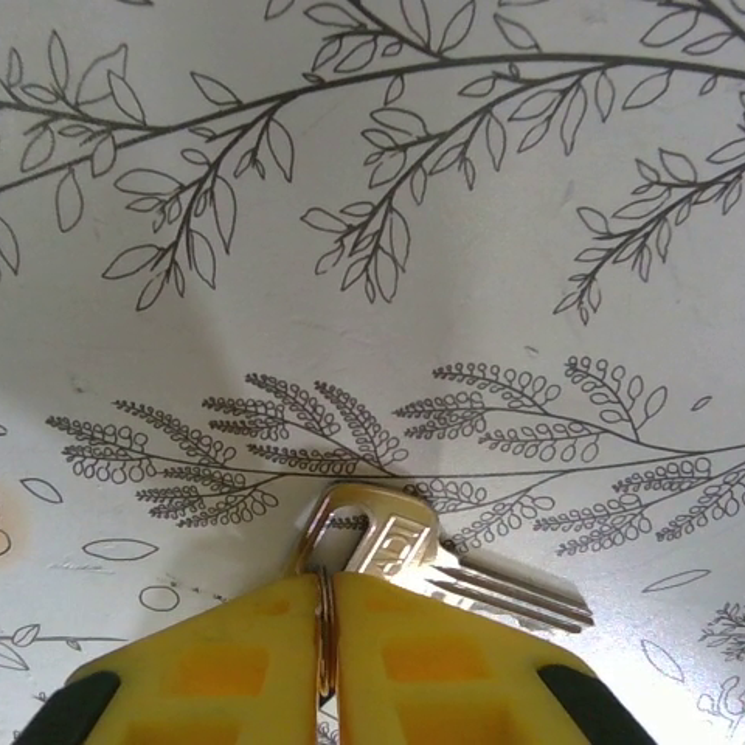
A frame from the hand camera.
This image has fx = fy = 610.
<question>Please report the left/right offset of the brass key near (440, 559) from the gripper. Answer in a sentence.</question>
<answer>I need to move sideways to line up with the brass key near (440, 559), and the move is 0.018 m right.</answer>
